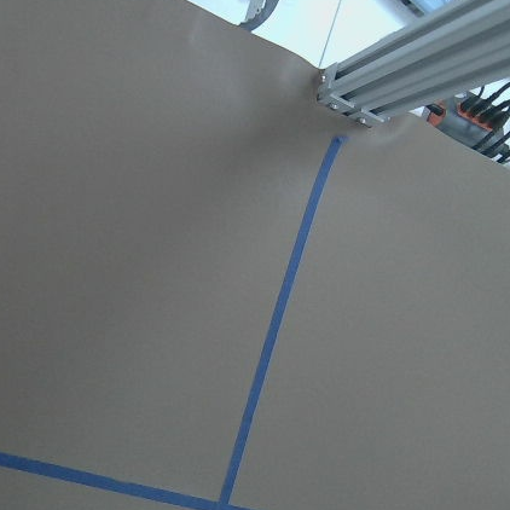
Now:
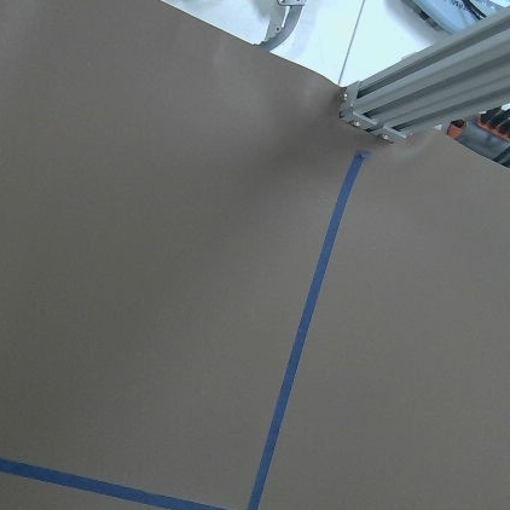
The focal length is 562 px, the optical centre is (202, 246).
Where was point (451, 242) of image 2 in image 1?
[428, 229]
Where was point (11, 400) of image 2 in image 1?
out of view
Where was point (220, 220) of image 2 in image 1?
[194, 203]
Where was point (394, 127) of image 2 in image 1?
[372, 110]
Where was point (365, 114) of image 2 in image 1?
[343, 96]
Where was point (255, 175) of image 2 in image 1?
[231, 157]
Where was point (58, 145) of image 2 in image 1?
[26, 122]
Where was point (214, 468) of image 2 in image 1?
[185, 455]
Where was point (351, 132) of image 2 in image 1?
[328, 115]
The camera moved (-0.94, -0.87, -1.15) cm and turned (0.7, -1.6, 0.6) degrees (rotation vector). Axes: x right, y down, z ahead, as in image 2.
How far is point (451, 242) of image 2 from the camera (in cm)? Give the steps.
Same point in image 1: (428, 229)
Lens distortion: small
With the camera's turn undone = (428, 229) rotated by (-0.7, 1.6, -0.6) degrees = (446, 233)
Parallax in y = 233 - 242 = -9 px, too small to triangulate
Estimated depth ≈ 56.2 cm
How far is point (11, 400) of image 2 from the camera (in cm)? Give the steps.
Same point in image 1: out of view, so can't triangulate
Estimated depth ≈ 43.8 cm
